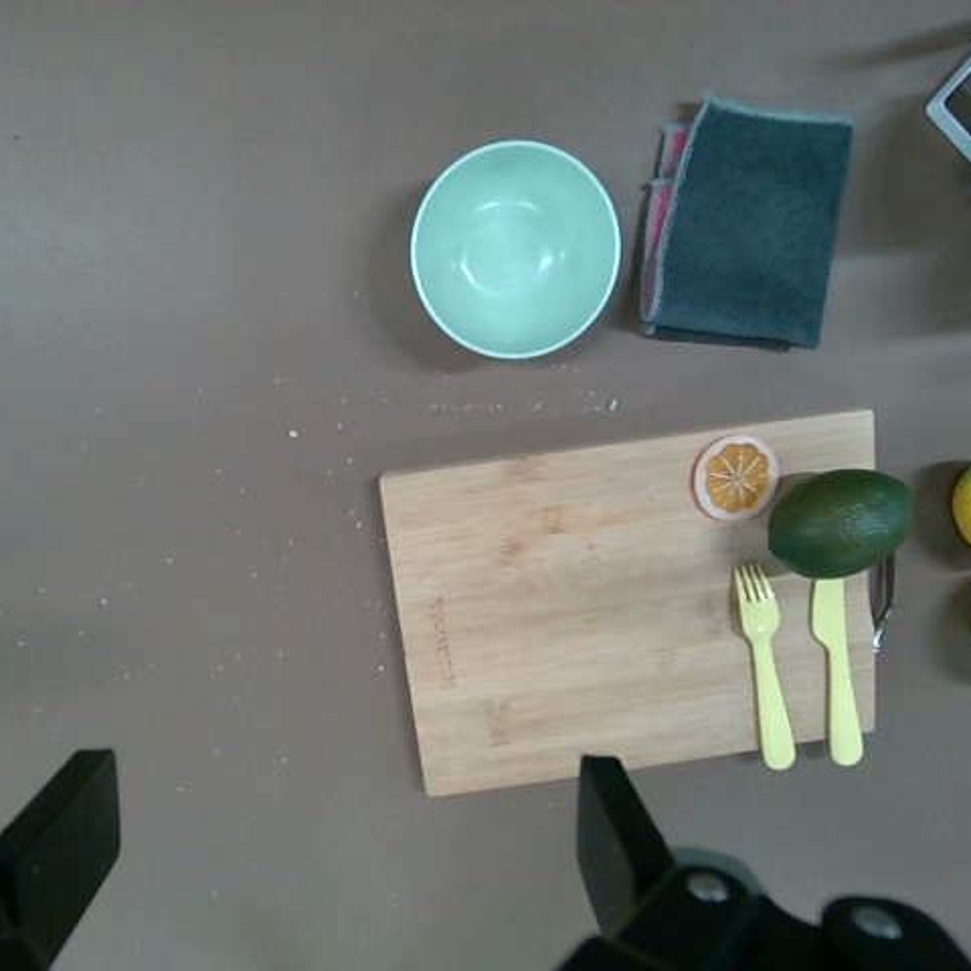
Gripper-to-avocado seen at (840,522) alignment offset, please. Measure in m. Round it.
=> right: 0.27, up: 0.00
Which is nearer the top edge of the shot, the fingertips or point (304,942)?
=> the fingertips
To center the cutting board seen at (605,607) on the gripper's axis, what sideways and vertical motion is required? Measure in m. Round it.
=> right: 0.15, down: 0.06
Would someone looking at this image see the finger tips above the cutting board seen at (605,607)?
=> no
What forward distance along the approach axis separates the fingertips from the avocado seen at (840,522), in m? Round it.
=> 0.30
